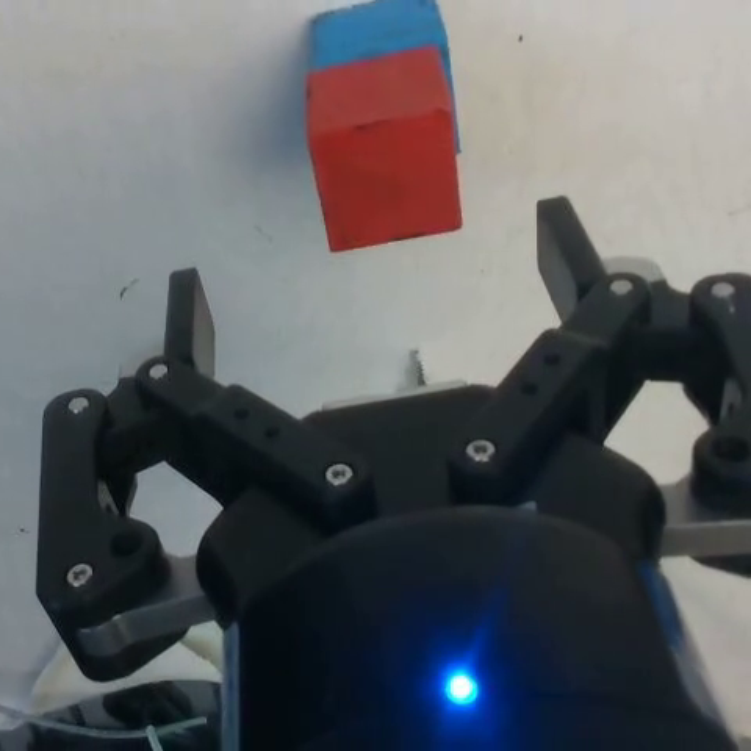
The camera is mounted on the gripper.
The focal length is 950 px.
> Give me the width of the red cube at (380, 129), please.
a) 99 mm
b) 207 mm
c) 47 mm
c) 47 mm
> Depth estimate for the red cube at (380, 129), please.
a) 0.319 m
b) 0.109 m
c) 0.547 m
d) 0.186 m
a) 0.319 m
